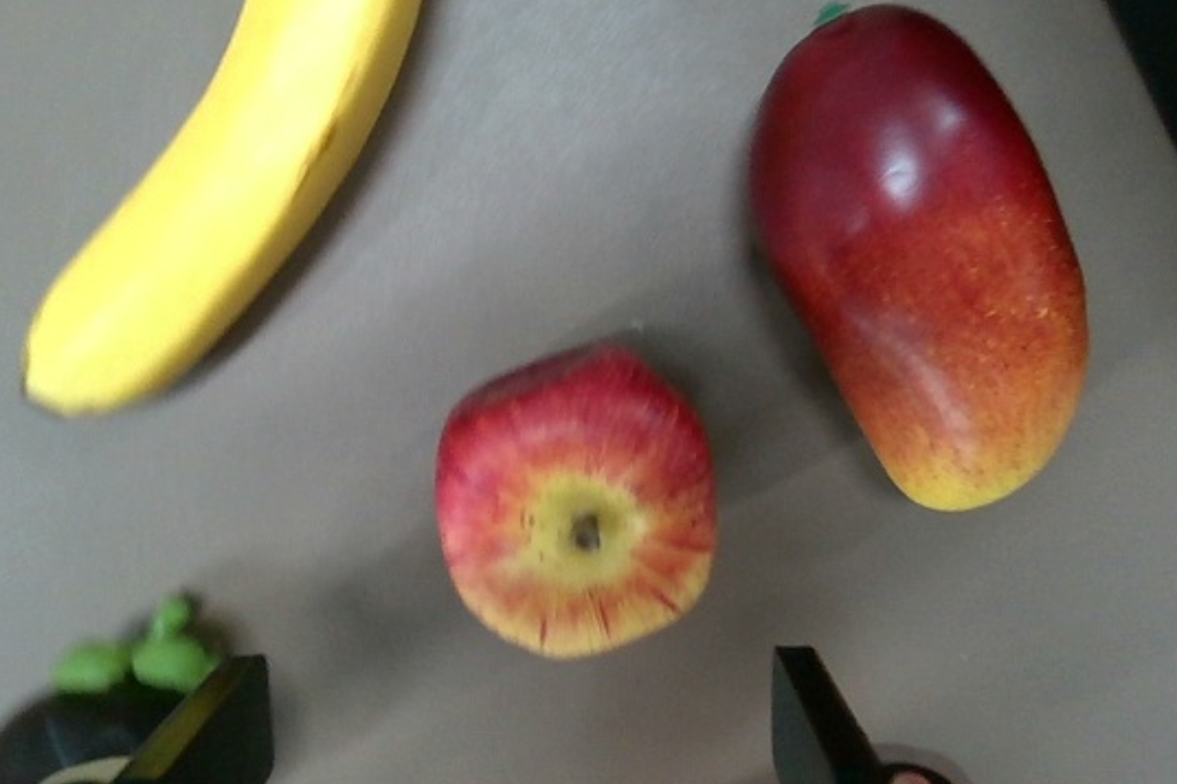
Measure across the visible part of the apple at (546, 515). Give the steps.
Actual size: about 6.1 cm
Edge pixels: (445, 552), (711, 455)
Size in pixels = sqrt((711 - 445)^2 + (552 - 455)^2) = 283 px
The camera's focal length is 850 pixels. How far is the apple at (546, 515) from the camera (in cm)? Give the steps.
Distance = focal length * actual size / size in pixels = 850 * 6.1 / 283 = 18.3 cm
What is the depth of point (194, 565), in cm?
24.2
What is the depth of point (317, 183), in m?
0.198
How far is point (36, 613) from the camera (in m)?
0.243
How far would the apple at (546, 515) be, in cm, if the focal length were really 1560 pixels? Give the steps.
Distance = focal length * actual size / size in pixels = 1560 * 6.1 / 283 = 33.6 cm
